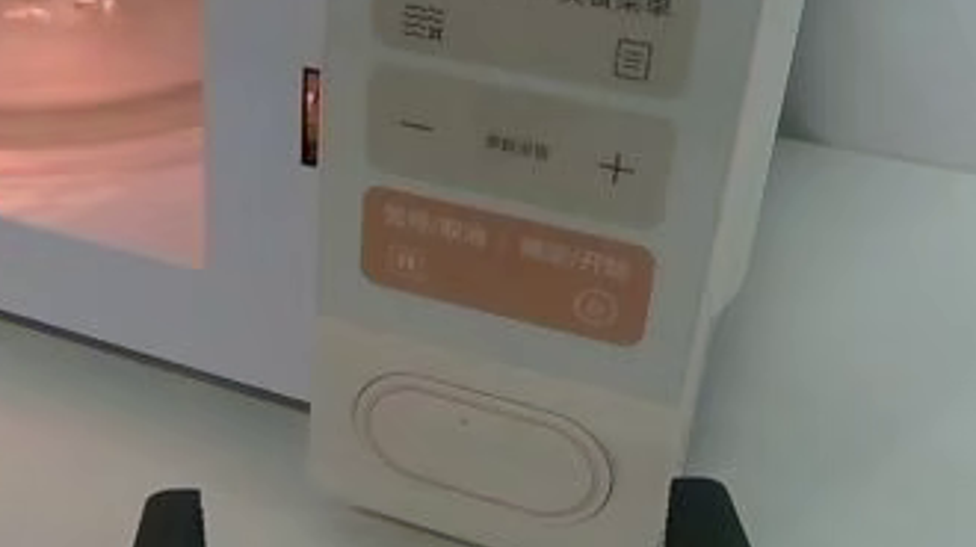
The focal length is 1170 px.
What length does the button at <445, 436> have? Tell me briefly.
It's 0.056 m long.
